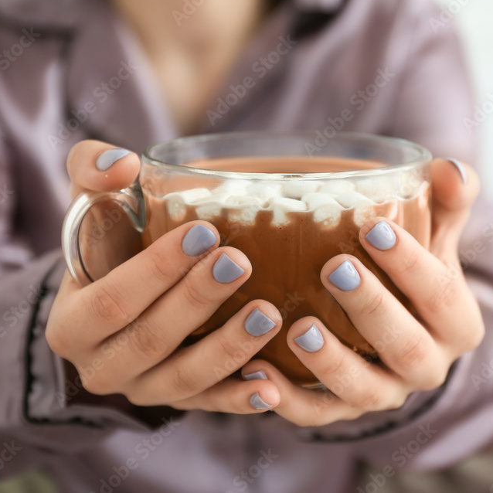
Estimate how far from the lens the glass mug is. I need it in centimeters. 26.2
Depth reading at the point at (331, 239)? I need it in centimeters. 26.8
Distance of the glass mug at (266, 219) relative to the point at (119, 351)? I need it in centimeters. 7.9
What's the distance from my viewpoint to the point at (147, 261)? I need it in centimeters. 26.9
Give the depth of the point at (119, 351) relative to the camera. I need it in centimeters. 28.9
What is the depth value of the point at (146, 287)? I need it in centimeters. 27.4
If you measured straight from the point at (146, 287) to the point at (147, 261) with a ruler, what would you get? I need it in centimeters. 1.0
